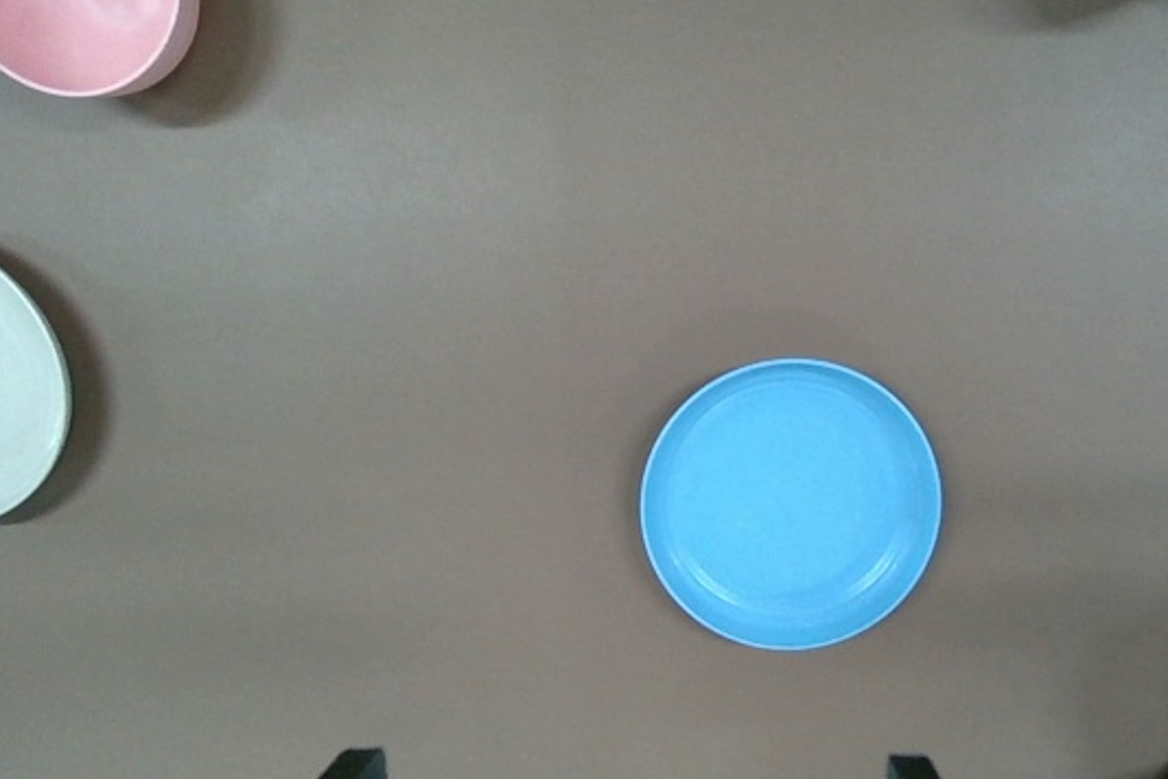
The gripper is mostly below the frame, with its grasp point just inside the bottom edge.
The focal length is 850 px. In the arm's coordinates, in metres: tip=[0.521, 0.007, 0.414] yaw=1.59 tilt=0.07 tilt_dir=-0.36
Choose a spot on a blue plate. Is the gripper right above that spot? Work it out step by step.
Blue plate: at (790, 484)
Going straight down, the gripper lands at: (694, 446)
Error right in the image ≈ 0.065 m
Error up in the image ≈ -0.027 m
Image right, in the arm's axes = (cos(yaw), sin(yaw)) = (cos(1.59), sin(1.59)) = (-0.019, 1.000)
Image up, in the arm's axes = (-sin(yaw), cos(yaw)) = (-1.000, -0.019)
Move = error right × image right + error up × image up = 0.065 × (-0.019, 1.000) + (-0.027) × (-1.000, -0.019) = (0.026, 0.066) m
Target = tip + move = (0.521, 0.007) + (0.026, 0.066) = (0.547, 0.073) m
Length of the move = √(0.026² + 0.066²) = 0.071 m
Lined up (within 0.02 m)? 0.071 ≥ 0.02, so no
